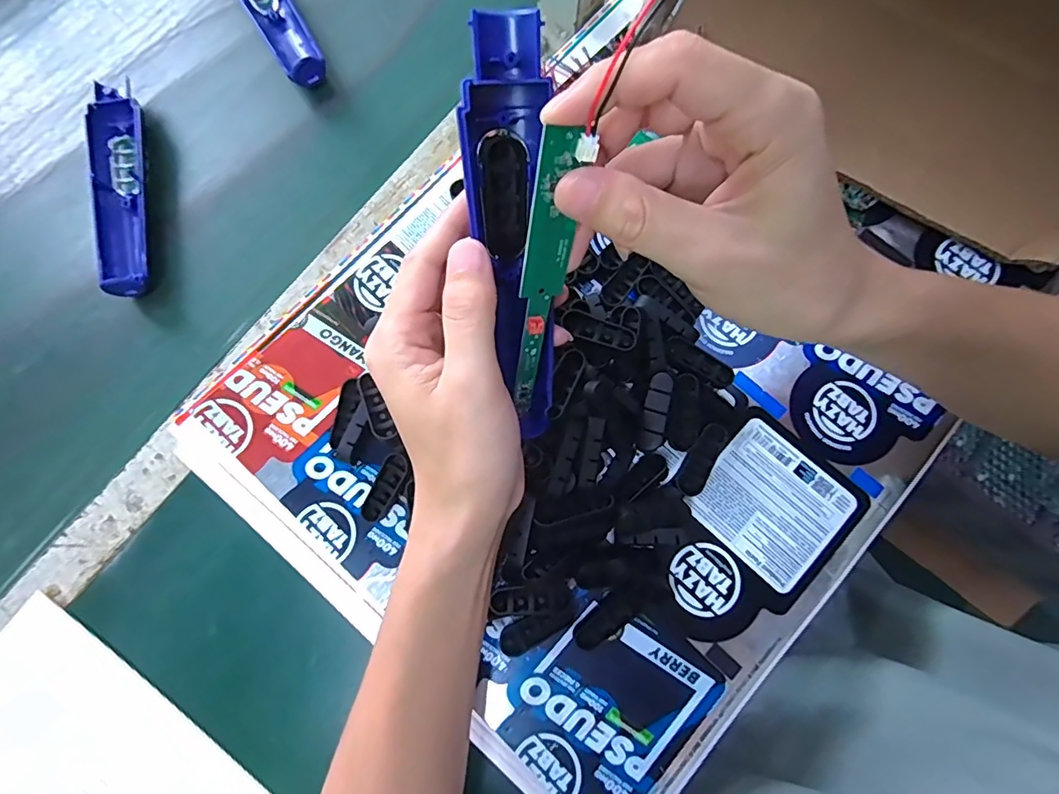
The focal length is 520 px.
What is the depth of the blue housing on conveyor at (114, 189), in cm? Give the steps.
Edge pixels: (112, 88), (122, 296)
Real size: about 15.4 cm
Size in pixels = sqrt((122 - 112)^2 + (296 - 88)^2) = 208 px
Distance from the camera = focal length * real size / size in pixels = 520 * 15.4 / 208 = 38.5 cm
